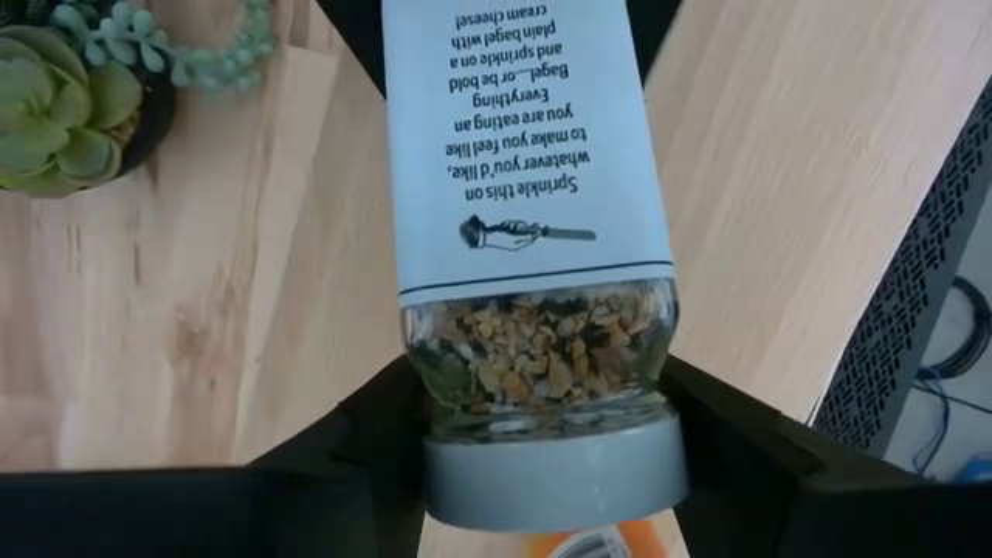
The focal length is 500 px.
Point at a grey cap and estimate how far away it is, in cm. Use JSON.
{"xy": [557, 479], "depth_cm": 6.9}
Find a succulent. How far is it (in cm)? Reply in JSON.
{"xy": [67, 96], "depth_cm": 19.3}
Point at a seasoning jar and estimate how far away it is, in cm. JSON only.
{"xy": [535, 250], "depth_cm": 7.5}
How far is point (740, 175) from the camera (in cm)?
16.3
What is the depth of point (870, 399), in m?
0.601
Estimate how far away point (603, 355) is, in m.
0.075
